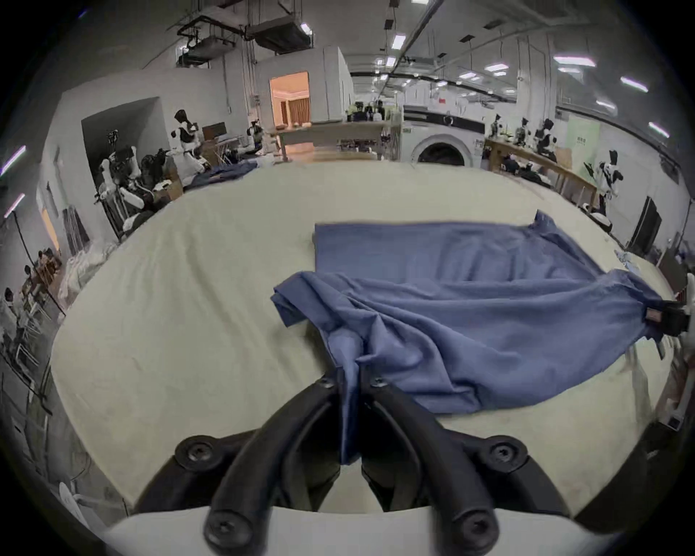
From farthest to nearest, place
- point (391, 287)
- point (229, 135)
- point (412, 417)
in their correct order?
point (229, 135) > point (391, 287) > point (412, 417)

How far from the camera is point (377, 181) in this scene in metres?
0.548

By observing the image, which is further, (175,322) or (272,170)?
(272,170)

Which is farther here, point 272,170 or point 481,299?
point 272,170

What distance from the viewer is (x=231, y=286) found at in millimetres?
248

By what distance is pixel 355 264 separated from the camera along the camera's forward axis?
262mm

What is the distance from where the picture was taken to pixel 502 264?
0.812 ft

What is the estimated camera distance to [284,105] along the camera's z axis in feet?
14.382

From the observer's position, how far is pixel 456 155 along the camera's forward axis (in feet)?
3.669

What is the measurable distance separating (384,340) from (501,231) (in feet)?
1.091

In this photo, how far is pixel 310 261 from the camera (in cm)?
27.9

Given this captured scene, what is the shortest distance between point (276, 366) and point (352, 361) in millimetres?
80

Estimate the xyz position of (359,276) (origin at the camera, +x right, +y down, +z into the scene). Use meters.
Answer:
(0.014, -0.002, 0.245)

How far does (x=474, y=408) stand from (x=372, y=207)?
0.380 meters

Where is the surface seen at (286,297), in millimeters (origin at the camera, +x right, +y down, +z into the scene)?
(-58, 17, 190)

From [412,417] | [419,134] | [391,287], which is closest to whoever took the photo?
[412,417]

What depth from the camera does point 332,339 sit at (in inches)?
6.35

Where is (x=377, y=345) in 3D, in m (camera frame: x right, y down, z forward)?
(0.022, 0.051, 0.151)

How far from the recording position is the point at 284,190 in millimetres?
514

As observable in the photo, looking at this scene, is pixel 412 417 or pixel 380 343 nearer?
pixel 412 417

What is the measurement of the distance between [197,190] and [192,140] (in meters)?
3.067

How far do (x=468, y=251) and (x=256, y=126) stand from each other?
12.623ft

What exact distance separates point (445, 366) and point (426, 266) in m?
0.136
